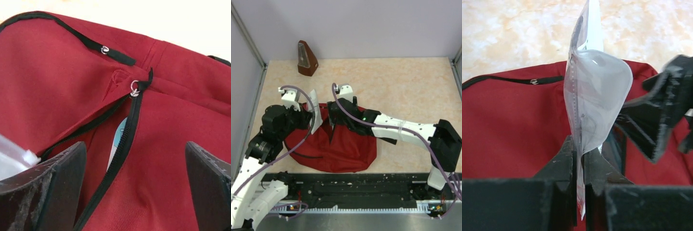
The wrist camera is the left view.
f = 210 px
Input: At what distance from the camera does the partly open zipper at (127, 130) appear? Reply in plain English.
Output: Its depth is about 15.9 cm.
Input: What left-right shift would put the TCP in line with the partly open zipper at (127, 130)? Reply in plain English.
Output: 0.6 cm to the left.
